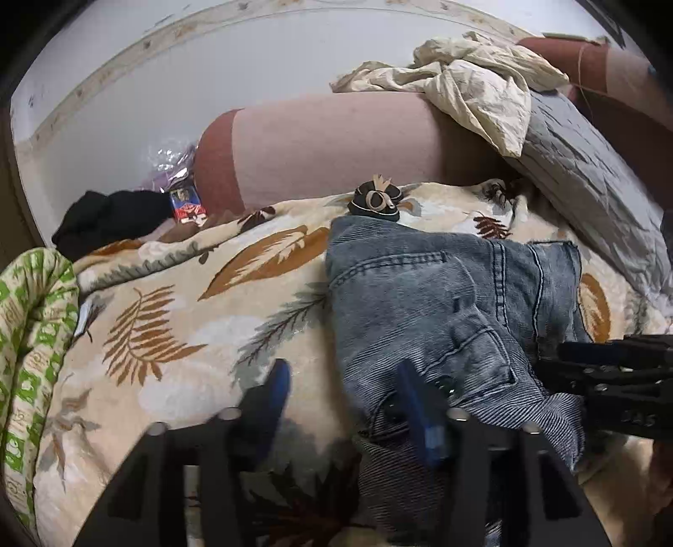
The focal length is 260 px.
<question>Find the distance between the point at x=437, y=411 and the camera. (Unit: inches) Roughly is fine.</question>
<answer>3 in</answer>
<question>Estimate depth: the point at x=231, y=332. (Unit: inches) Roughly is fine.</question>
<answer>9 in</answer>
<question>distance the point at x=350, y=425 and the point at x=489, y=273
(Unit: inches) Roughly is fine.</question>
<answer>6 in</answer>
